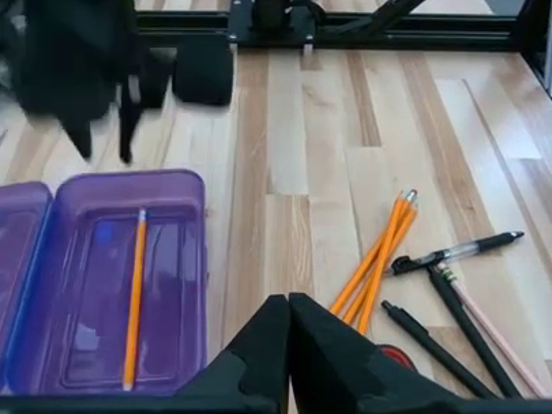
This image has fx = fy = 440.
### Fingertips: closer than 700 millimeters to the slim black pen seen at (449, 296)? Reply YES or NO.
YES

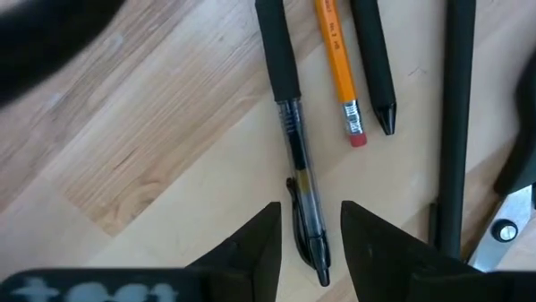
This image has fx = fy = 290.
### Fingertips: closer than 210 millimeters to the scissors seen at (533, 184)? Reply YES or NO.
YES

